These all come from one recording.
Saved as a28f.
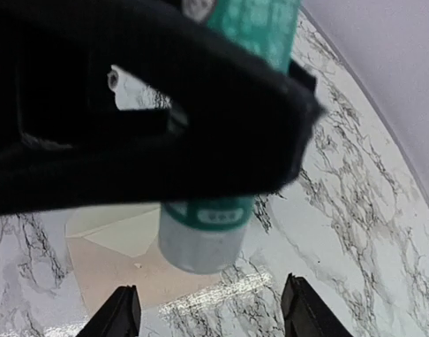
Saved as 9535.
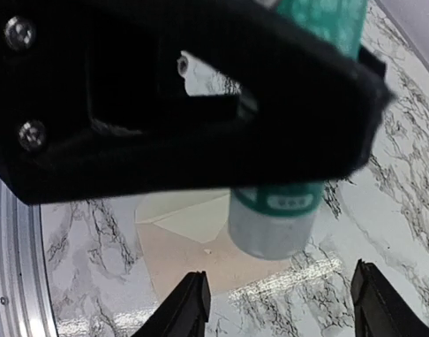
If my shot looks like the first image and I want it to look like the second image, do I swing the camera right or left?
Left
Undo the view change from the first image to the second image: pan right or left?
Right
